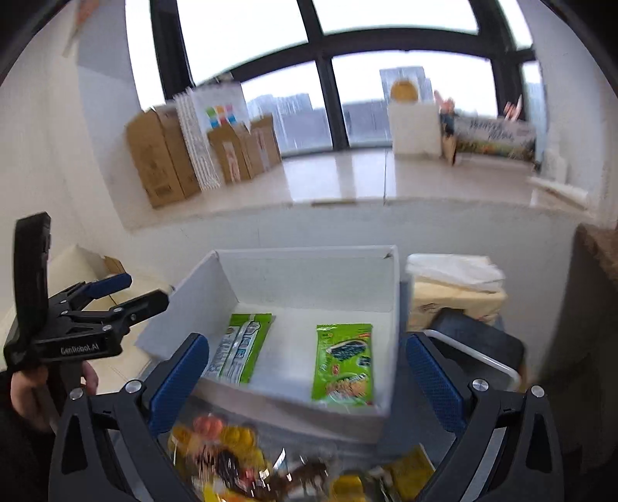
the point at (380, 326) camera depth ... 32.2 centimeters
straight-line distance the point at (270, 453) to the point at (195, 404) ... 13.5 centimeters
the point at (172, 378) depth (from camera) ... 7.2 centimeters
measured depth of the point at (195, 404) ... 27.4 centimeters
